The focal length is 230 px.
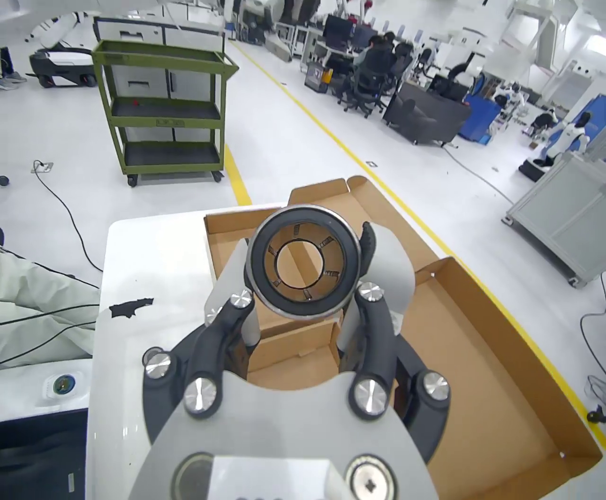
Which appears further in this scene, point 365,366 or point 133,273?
point 133,273

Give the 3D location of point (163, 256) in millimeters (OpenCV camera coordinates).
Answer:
(-320, 38, 539)

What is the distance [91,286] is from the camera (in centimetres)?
73.2

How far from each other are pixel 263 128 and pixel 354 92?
1.74m

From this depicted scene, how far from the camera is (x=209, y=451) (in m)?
0.05

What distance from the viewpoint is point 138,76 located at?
4.328ft

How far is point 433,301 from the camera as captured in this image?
0.39m

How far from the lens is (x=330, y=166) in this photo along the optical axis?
217.6 cm

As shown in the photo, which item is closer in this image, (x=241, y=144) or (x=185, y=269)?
(x=185, y=269)

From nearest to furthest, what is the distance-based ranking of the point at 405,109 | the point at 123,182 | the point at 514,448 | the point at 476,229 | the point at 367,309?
the point at 367,309 → the point at 514,448 → the point at 123,182 → the point at 476,229 → the point at 405,109

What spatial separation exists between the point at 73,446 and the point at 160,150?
1.62 m

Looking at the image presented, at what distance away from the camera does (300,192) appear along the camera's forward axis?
0.62 m

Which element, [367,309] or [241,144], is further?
[241,144]

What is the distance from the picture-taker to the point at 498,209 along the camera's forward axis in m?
2.42

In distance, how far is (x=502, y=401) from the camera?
29.5 cm

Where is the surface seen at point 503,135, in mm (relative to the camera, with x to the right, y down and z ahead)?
(4483, -2290, 4551)

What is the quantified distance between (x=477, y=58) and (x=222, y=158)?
3.21m

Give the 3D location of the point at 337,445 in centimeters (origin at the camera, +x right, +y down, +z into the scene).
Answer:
(1.0, 4.7, 5.0)

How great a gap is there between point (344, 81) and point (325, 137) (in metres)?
1.47

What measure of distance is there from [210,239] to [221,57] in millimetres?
1303

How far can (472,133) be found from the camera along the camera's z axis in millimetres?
3606

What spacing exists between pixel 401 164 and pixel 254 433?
298.5cm

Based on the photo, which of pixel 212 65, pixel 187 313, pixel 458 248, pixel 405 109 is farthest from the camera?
pixel 405 109
